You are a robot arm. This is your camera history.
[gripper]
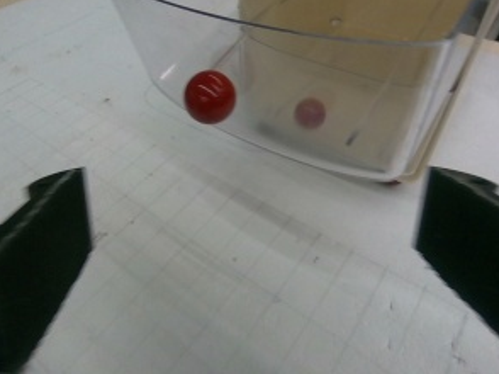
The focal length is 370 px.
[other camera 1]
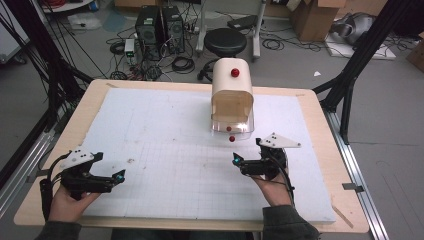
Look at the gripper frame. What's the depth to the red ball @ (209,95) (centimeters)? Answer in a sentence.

I'd estimate 11.7 centimetres.

